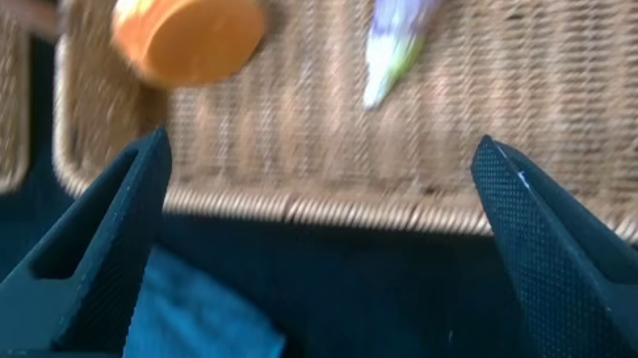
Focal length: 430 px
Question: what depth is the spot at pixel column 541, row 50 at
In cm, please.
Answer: ~22.8 centimeters

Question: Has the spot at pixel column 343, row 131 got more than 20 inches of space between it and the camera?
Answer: nope

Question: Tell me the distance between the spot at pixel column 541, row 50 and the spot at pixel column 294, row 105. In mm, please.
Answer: ~136 millimeters

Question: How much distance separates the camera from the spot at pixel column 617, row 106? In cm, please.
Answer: ~22.2 centimeters

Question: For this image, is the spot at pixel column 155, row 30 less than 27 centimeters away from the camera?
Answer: yep

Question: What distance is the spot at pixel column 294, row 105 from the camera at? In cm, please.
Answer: ~25.7 centimeters

